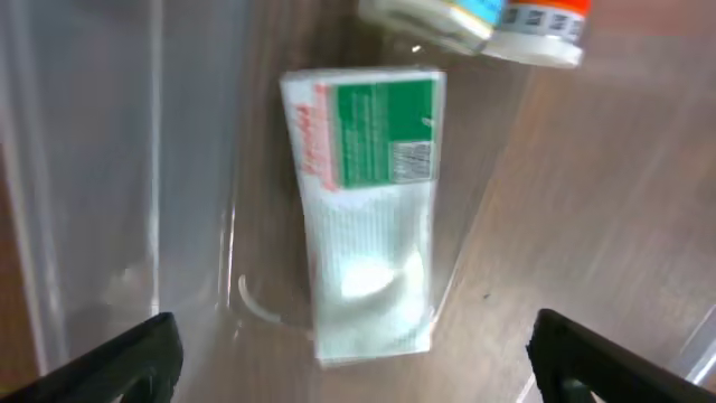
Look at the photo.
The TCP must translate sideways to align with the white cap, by 5.1 cm right.
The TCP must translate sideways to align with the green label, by 0.9 cm right.
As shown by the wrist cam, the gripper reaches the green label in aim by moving up.
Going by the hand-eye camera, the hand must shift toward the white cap up.
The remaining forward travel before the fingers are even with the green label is 4.6 cm.
